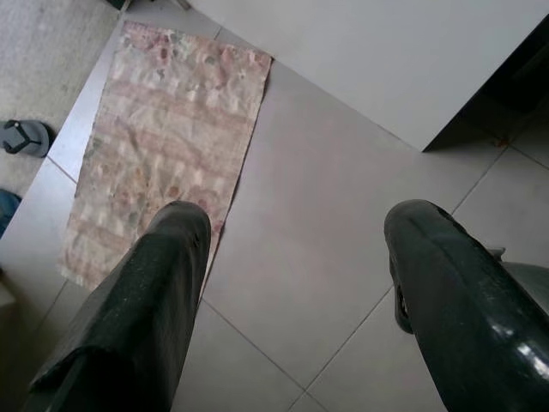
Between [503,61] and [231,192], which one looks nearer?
[503,61]

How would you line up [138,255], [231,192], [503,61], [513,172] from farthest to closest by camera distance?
[231,192], [513,172], [503,61], [138,255]

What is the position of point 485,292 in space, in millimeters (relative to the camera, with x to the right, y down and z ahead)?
(36, 15, 61)

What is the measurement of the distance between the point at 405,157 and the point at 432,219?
582mm

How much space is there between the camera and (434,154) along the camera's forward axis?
61.0 cm

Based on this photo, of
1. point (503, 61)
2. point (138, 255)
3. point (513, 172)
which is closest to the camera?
point (138, 255)

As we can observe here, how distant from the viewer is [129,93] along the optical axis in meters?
0.795

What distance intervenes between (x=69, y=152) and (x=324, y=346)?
2.450 ft

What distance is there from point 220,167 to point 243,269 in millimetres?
216

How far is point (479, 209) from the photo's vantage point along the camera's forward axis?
59.4 cm

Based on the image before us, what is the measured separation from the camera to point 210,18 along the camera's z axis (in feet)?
2.400

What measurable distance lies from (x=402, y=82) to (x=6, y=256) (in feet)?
3.392

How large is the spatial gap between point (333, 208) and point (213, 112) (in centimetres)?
32.3

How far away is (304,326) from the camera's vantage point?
2.265ft

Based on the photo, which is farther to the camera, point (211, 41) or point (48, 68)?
point (48, 68)

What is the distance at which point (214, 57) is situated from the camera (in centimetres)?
73.0

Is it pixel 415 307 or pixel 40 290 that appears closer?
pixel 415 307

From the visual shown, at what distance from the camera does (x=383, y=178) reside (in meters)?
0.637

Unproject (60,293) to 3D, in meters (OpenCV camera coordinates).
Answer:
(-0.540, 0.222, 0.855)

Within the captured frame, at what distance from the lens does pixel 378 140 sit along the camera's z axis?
637mm

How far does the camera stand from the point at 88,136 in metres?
0.831

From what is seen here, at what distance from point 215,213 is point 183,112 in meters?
0.231

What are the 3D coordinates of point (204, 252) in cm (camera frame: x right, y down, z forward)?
(-2.0, 1.3, 9.6)
